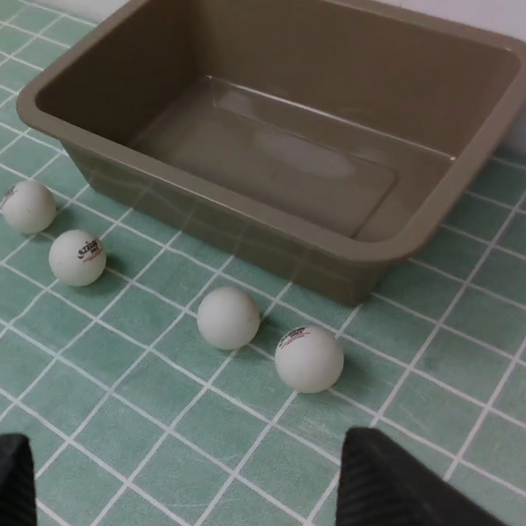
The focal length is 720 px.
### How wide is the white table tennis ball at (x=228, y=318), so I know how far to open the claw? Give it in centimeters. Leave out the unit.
3.4

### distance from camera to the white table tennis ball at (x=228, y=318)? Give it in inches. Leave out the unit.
15.3

